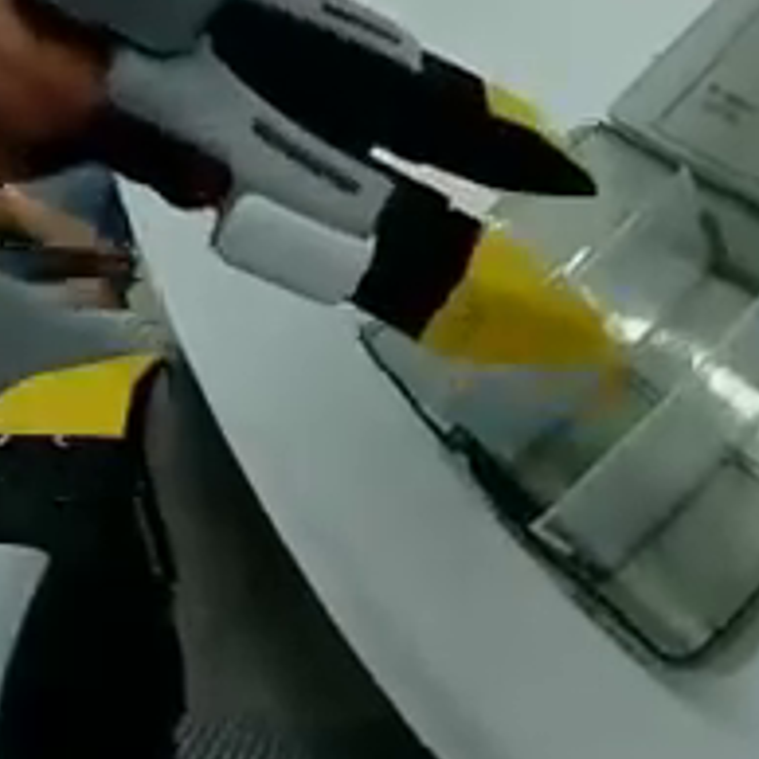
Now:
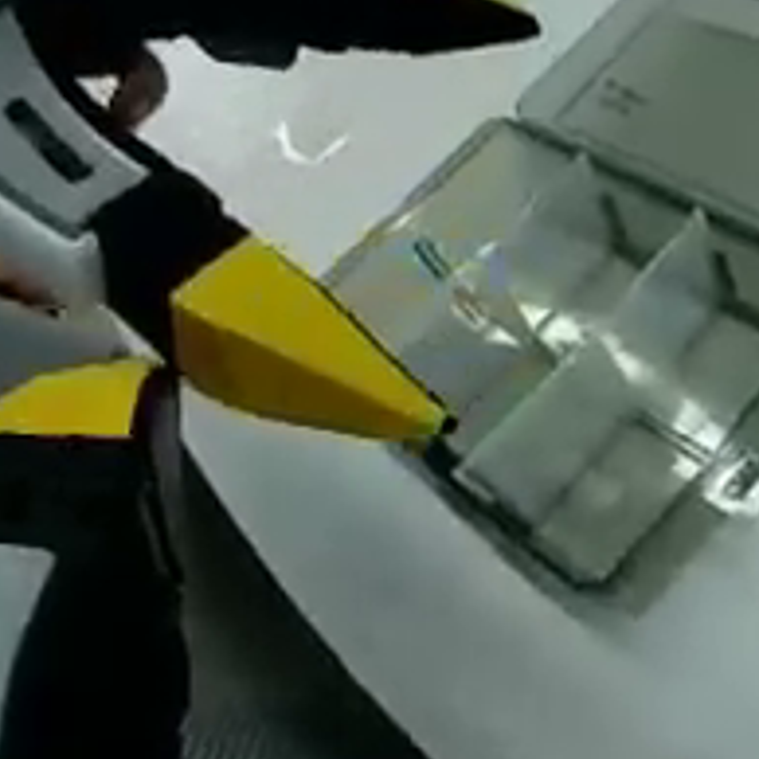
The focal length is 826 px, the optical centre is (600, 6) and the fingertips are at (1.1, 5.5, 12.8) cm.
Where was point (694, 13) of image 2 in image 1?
out of view
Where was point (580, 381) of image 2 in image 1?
[676, 419]
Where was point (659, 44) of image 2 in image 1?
out of view
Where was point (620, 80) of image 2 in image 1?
[724, 84]
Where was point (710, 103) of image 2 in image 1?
out of view
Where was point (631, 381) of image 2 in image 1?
[731, 419]
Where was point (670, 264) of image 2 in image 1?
out of view
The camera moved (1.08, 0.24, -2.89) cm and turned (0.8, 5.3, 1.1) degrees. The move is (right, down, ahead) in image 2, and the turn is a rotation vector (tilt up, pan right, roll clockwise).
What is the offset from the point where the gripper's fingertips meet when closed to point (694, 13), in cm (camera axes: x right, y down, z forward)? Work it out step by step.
Same point in image 1: out of view, so can't triangulate
Depth by eye ≈ 36.2 cm
Right of the camera = (x - centre x) * depth / focal length = (694 - 600) * 36.2 / 826 = 4.1 cm
Down from the camera = (y - centre y) * depth / focal length = (13 - 6) * 36.2 / 826 = 0.3 cm
From the fingertips = (right, down, depth) - fingertips = (4.1, 0.3, 36.2) - (1.1, 5.5, 12.8) = (3.0, -5.2, 23.4) cm
Between the fingers? no
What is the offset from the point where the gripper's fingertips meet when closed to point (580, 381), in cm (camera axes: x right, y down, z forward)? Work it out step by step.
Same point in image 1: (676, 419)
Lens distortion: too large to triangulate
Depth by eye ≈ 22.8 cm
Right of the camera ≈ -0.6 cm
Down from the camera ≈ 11.2 cm
From the fingertips = (right, down, depth) - fingertips = (-0.6, 11.2, 22.8) - (1.1, 5.5, 12.8) = (-1.7, 5.7, 10.0) cm
Between the fingers? no
